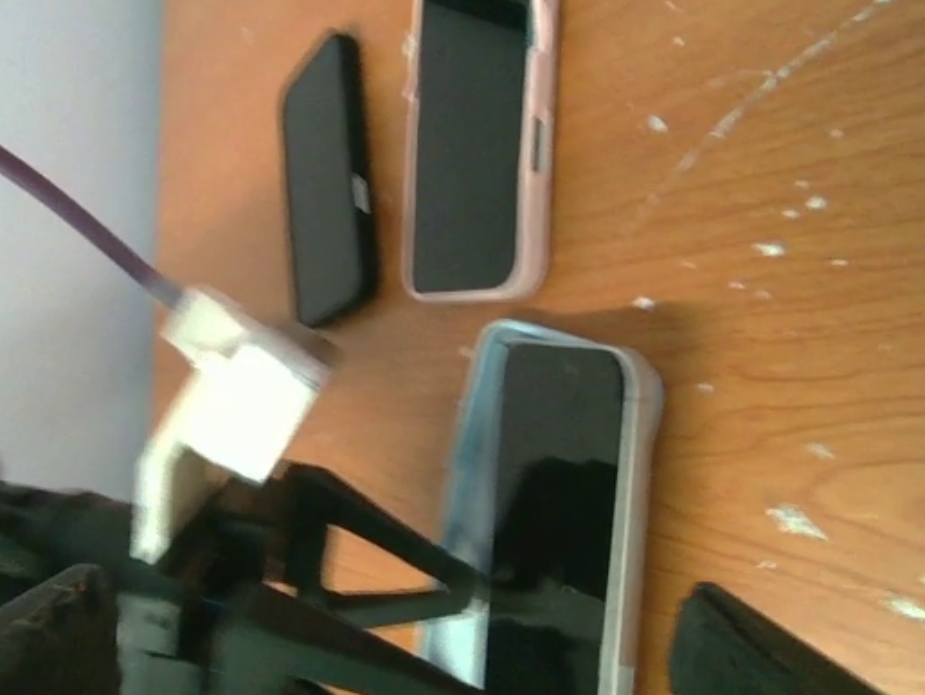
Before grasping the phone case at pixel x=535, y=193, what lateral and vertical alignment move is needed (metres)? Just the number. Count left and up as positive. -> -0.048, 0.011
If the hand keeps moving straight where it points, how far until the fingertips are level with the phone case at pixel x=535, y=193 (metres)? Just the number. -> 0.177
